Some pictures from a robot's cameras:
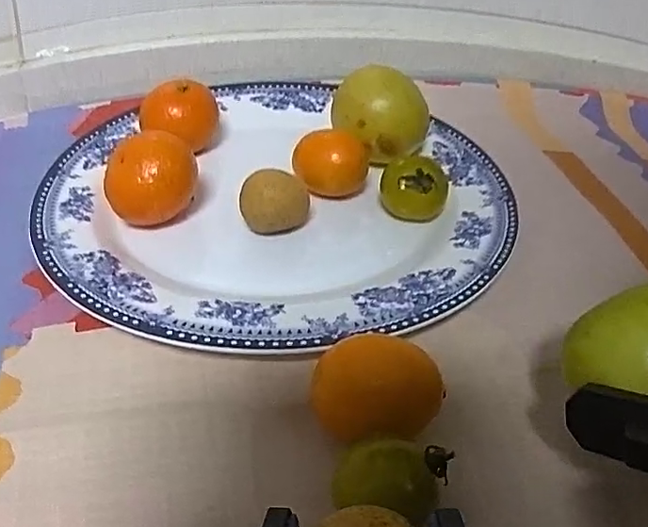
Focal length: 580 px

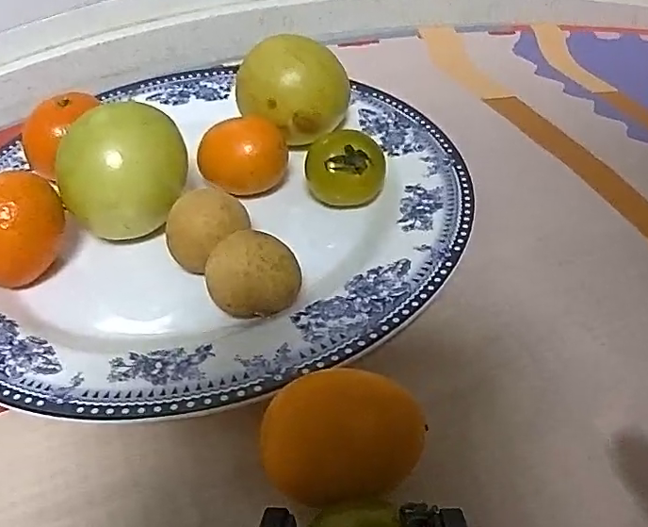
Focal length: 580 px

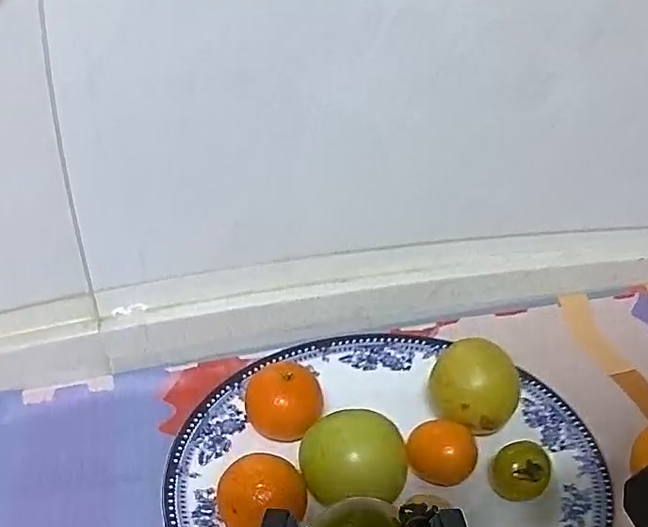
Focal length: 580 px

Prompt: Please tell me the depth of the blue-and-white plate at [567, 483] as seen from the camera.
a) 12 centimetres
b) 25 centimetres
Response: b

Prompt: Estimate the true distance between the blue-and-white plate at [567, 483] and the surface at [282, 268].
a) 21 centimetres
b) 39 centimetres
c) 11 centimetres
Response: a

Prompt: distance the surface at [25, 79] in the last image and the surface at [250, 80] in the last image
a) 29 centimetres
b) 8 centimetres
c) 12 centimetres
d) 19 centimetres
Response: c

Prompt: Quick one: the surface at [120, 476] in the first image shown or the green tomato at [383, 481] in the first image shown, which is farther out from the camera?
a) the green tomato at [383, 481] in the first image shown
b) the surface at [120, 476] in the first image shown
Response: b

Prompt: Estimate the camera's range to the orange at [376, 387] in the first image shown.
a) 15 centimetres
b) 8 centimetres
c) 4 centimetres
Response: a

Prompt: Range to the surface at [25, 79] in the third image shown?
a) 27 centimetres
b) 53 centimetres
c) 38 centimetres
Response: a

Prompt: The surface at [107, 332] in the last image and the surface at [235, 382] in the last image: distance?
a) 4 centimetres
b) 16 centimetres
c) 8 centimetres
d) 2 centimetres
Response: c

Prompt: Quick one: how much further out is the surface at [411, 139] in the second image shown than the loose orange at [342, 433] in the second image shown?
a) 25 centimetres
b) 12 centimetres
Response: b

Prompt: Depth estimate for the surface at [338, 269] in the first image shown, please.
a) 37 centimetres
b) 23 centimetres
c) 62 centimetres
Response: b

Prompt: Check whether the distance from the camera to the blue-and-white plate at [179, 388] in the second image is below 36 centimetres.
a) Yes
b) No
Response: a

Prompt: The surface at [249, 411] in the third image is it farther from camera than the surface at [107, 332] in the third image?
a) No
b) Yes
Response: a

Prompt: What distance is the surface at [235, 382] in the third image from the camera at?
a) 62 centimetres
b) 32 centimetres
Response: b

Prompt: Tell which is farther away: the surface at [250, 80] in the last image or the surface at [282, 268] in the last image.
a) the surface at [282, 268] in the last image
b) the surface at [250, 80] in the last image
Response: a

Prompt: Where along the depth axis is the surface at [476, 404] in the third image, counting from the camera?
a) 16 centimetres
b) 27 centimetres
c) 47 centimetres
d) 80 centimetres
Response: b

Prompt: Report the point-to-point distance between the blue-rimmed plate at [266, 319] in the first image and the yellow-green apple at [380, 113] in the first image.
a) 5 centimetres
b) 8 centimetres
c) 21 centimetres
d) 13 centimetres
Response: d

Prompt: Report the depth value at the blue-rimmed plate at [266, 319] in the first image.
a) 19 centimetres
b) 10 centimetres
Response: a

